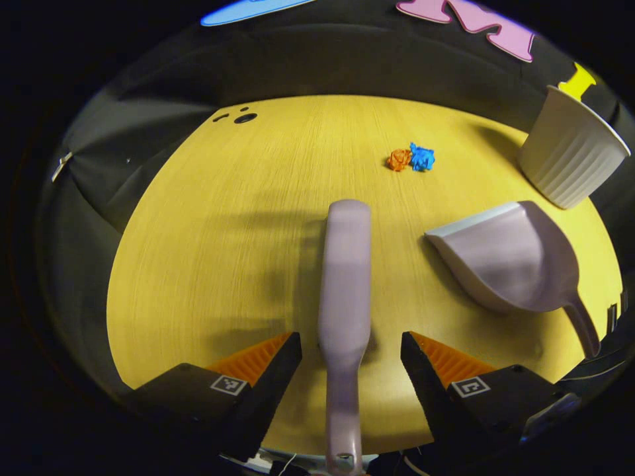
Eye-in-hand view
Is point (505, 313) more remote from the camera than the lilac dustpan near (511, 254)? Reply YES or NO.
NO
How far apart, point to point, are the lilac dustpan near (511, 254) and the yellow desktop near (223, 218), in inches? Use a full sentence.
Measured in 3D, the distance from the lilac dustpan near (511, 254) to the yellow desktop near (223, 218) is 15 inches.
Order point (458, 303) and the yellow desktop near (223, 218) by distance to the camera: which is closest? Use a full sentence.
Measured from the camera, the closer of point (458, 303) and the yellow desktop near (223, 218) is point (458, 303).
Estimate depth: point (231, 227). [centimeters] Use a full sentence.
In this image, the depth of point (231, 227) is roughly 24 centimeters.
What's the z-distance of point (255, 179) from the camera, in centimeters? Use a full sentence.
Seen from the camera, point (255, 179) lies at a depth of 28 centimeters.
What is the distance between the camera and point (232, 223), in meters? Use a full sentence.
The estimated depth of point (232, 223) from the camera is 0.25 meters.
